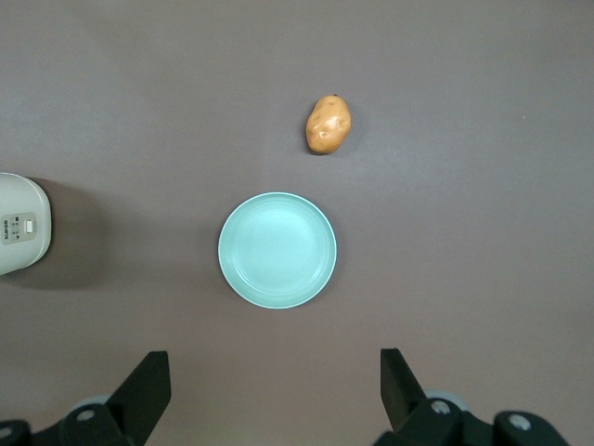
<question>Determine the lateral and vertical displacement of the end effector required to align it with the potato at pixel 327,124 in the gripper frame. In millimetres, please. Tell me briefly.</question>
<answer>You'd move 47 mm right and 153 mm up.</answer>
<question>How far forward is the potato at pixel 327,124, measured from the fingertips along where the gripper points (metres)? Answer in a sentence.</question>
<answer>The forward distance from the fingertips along the gripper's axis to the potato at pixel 327,124 is 0.416 m.</answer>
